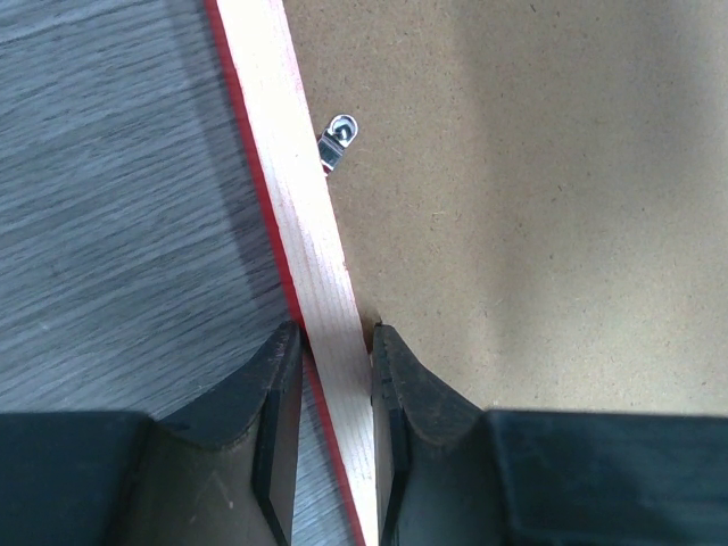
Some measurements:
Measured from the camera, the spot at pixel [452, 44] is 6 inches away.
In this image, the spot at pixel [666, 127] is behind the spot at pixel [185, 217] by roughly 2 inches.
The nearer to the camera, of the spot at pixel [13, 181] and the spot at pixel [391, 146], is the spot at pixel [13, 181].
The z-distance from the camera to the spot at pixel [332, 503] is 6 inches.
